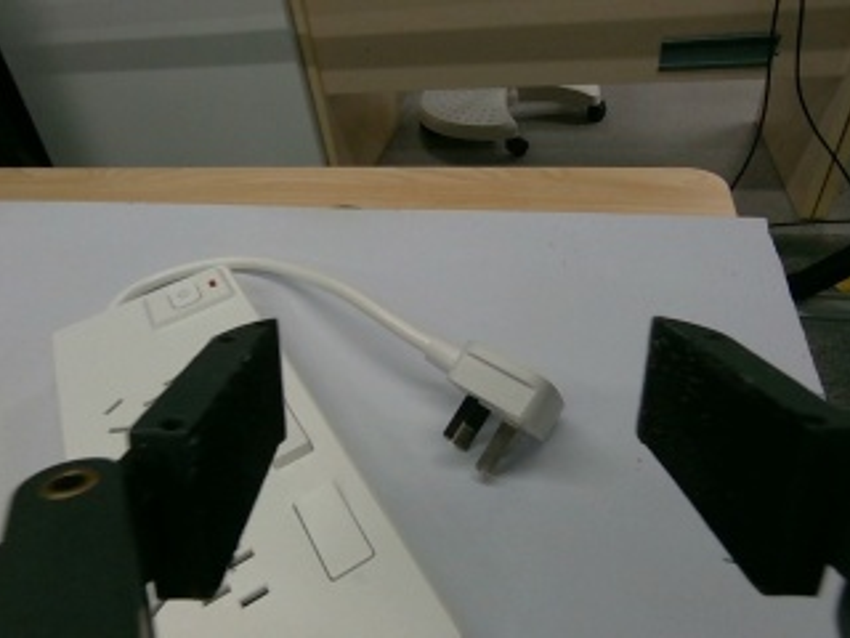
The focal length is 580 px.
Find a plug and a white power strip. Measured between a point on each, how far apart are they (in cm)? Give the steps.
Plug: at (511, 394), depth ≈ 18.9 cm
White power strip: at (325, 578), depth ≈ 15.7 cm
Offset across the image ≈ 7.2 cm
Depth offset = 18.9 − 15.7 = 3.2 cm
Total distance = √(offset across the image² + depth offset²) = √(7.2² + 3.2²) = 7.9 cm
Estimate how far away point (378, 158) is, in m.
1.741
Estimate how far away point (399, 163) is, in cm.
168.7
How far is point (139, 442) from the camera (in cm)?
6.8
